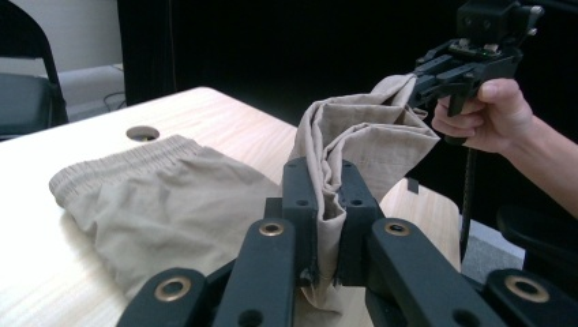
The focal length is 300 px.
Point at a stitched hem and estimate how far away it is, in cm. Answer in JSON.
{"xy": [83, 176], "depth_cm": 31.4}
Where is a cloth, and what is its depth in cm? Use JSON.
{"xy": [361, 128], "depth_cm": 12.7}
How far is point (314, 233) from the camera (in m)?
0.082
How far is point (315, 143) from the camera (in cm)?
11.0
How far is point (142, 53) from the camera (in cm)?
139.9
